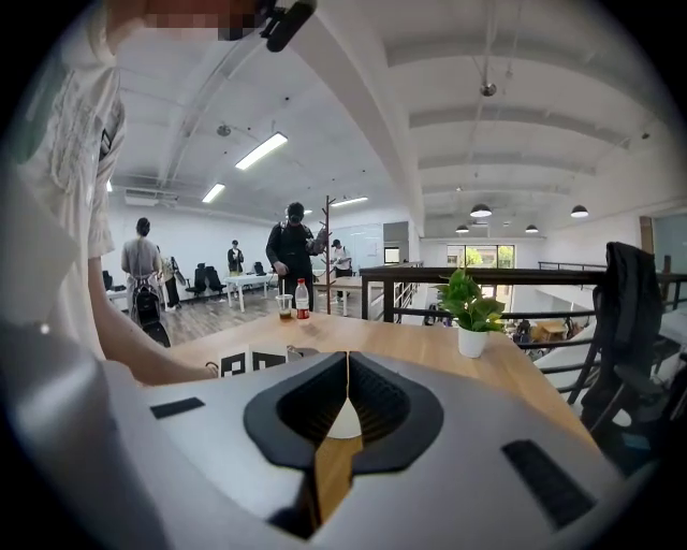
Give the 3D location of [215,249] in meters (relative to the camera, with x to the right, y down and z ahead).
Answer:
(-4.556, -0.794, 4.715)

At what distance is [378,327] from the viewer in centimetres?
73.3

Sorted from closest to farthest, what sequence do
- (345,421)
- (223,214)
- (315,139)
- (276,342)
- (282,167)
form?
(345,421) < (276,342) < (315,139) < (282,167) < (223,214)

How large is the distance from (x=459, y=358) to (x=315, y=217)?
21.759 feet

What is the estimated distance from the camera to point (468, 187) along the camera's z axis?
4.48 meters

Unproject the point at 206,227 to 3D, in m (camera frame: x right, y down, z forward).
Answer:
(-4.710, -1.531, 4.372)

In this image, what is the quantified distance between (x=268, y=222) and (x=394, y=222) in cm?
495.0

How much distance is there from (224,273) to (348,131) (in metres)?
5.77

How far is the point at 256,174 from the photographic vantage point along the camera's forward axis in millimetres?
3998

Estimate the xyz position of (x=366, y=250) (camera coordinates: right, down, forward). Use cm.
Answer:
(75.1, -81.4, 598.4)

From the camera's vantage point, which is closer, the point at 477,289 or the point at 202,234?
the point at 477,289

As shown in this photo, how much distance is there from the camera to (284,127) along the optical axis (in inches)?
95.81

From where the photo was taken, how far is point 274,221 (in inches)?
241.66

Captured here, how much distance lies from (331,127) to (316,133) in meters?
0.36

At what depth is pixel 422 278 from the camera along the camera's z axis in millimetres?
802

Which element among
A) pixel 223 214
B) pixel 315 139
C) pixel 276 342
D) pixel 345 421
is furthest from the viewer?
pixel 223 214

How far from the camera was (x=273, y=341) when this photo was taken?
60.4 centimetres

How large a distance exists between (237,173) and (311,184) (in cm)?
237.1

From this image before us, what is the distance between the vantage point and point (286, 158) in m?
3.50

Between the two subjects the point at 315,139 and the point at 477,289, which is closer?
the point at 477,289

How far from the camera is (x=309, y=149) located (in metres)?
3.28

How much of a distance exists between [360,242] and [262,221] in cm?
398.5

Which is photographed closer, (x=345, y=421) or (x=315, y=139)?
(x=345, y=421)
